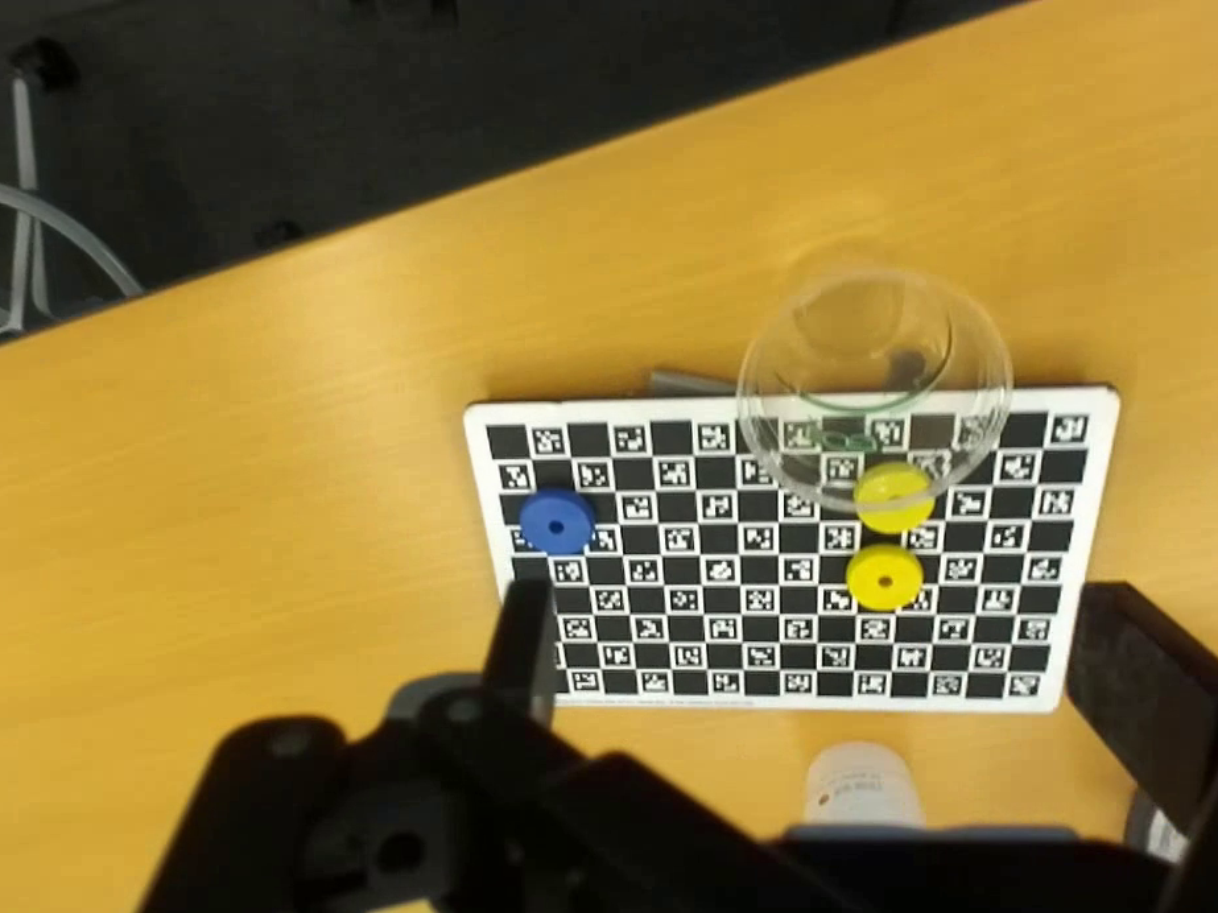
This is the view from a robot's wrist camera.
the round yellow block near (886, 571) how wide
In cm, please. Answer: I'd estimate 3.7cm.
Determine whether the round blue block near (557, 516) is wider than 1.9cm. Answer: yes
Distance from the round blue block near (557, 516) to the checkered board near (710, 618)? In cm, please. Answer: ~10.3cm
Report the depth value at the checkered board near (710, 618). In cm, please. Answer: Depth: 51.8cm.
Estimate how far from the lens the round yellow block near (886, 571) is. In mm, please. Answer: The depth is 477mm.
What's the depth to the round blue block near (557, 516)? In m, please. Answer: I'd estimate 0.485m.
